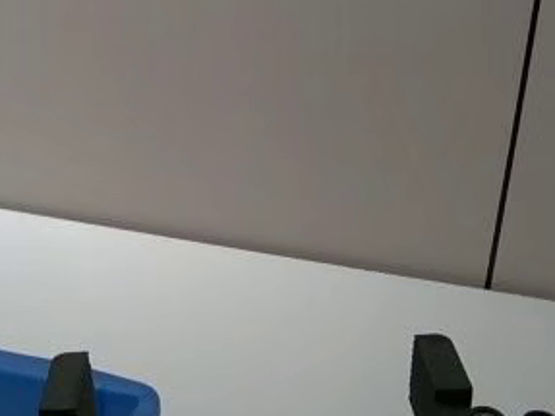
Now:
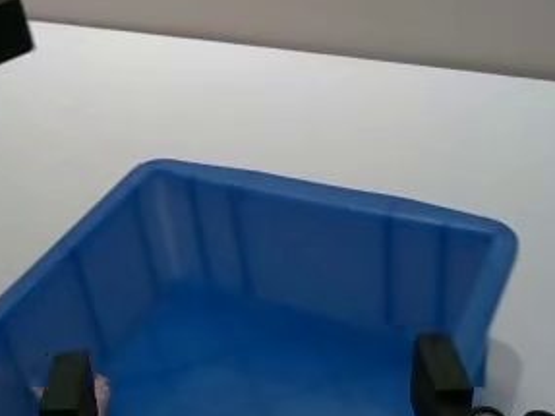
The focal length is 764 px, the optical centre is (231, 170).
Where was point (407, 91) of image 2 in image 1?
[126, 257]
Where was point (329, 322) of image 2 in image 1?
out of view
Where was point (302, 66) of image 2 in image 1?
[35, 229]
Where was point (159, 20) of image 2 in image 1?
out of view
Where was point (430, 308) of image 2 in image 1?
out of view
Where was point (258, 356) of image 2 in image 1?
out of view
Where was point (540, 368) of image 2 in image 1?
out of view
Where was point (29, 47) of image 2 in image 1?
out of view
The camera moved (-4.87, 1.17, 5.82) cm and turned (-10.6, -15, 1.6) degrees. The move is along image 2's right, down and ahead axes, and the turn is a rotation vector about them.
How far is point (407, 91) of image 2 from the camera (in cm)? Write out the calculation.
Match in image 1: (126, 257)
Lens distortion: small
With the camera's turn undone = (126, 257) rotated by (10.6, 15, -1.6) degrees = (328, 114)
Shift in x = 328 - 407 = -79 px
Pixels from centre = 328 - 231 = 97 px
Depth = (focal length * move right - pixels from centre * move ahead) / shift = (764 * (-4.87) - 97 * 5.82) / (-79) = (-3720.68 - 564.54) / (-79) = -4285.22 / (-79) = 54.2 cm
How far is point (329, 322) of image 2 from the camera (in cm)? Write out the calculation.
Match in image 1: out of view, so can't triangulate
Depth by eye: about 36.1 cm
